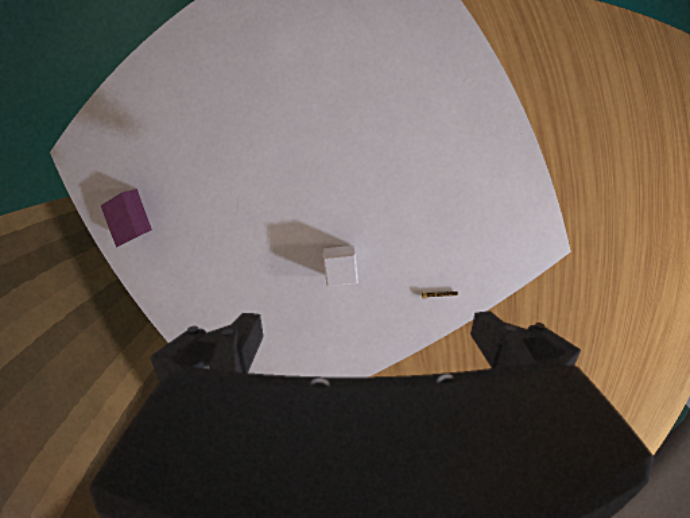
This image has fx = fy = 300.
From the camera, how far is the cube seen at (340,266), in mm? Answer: ~207 mm
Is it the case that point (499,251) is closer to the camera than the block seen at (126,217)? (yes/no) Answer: No
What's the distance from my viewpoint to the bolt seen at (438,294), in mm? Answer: ~238 mm
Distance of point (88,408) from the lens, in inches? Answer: ~13.8 in
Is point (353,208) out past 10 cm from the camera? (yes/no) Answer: Yes
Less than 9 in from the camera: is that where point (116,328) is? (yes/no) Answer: No
